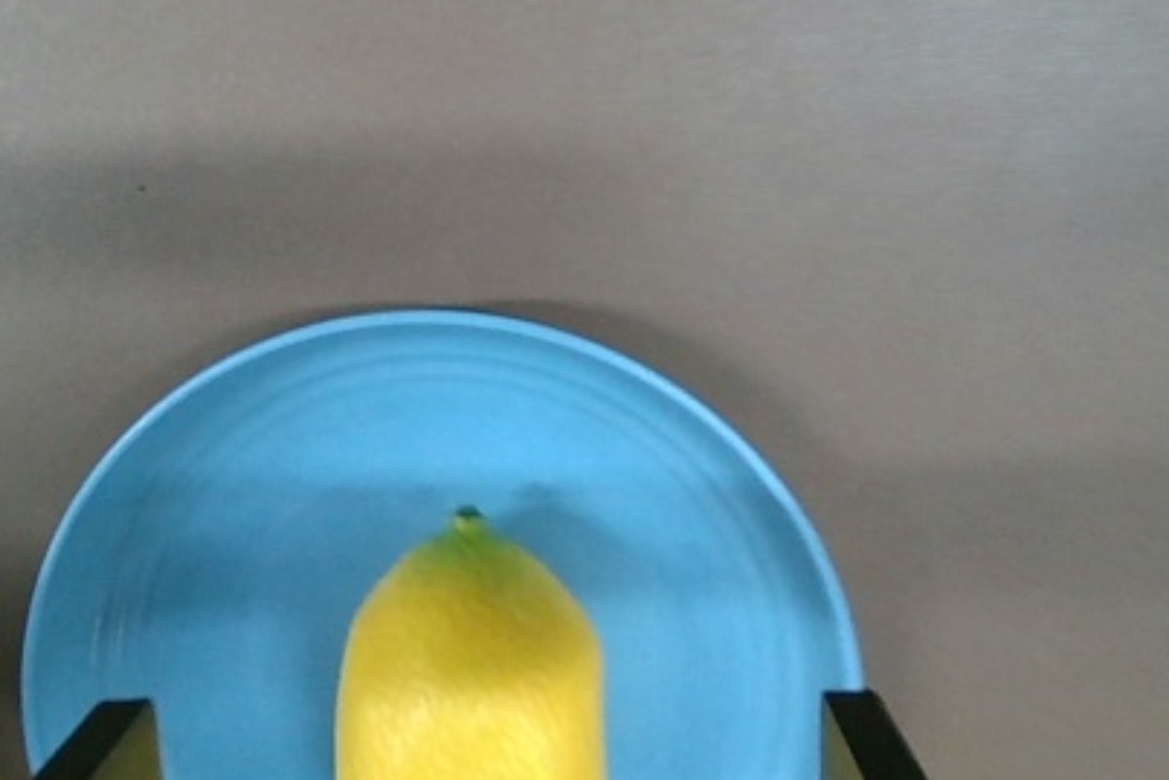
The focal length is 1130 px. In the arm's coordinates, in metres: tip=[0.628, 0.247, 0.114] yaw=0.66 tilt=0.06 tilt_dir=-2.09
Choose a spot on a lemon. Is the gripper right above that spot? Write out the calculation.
Lemon: pixel (474, 671)
Spot straight below the gripper: (543, 485)
Gap right in the picture ~ -0.011 m
Gap up in the picture ~ -0.023 m
Picture right, in the arm's axes = (cos(yaw), sin(yaw)) = (cos(0.66), sin(0.66)) = (0.790, 0.613)
Picture up, in the arm's axes = (-sin(yaw), cos(yaw)) = (-0.613, 0.790)
Move = gap right * picture right + gap up * picture up = -0.011 * (0.790, 0.613) + (-0.023) * (-0.613, 0.790) = (0.005, -0.025) m
Goal = tip + move = (0.628, 0.247) + (0.005, -0.025) = (0.633, 0.222) m
Distance to move = sqrt(0.005**2 + (-0.025)**2) = 0.025 m
Lined up (within 0.02 m)? 0.025 >= 0.02, so no
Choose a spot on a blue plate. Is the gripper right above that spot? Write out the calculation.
Blue plate: pixel (221, 543)
Spot straight below the gripper: (543, 485)
Gap right in the picture ~ -0.078 m
Gap up in the picture ~ -0.013 m
Picture right, in the arm's axes = (cos(yaw), sin(yaw)) = (cos(0.66), sin(0.66)) = (0.790, 0.613)
Picture up, in the arm's axes = (-sin(yaw), cos(yaw)) = (-0.613, 0.790)
Move = gap right * picture right + gap up * picture up = -0.078 * (0.790, 0.613) + (-0.013) * (-0.613, 0.790) = (-0.054, -0.058) m
Goal = tip + move = (0.628, 0.247) + (-0.054, -0.058) = (0.574, 0.189) m
Distance to move = sqrt((-0.054)**2 + (-0.058)**2) = 0.079 m
Lined up (within 0.02 m)? 0.079 >= 0.02, so no
